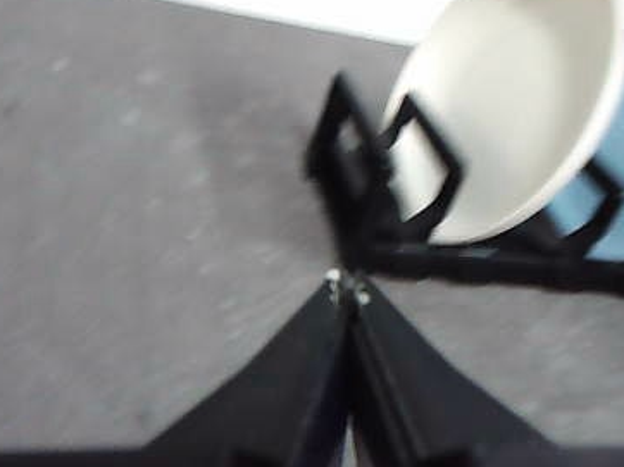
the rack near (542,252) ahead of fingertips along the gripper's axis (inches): 13.7
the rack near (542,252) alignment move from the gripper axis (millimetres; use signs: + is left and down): -126, 177
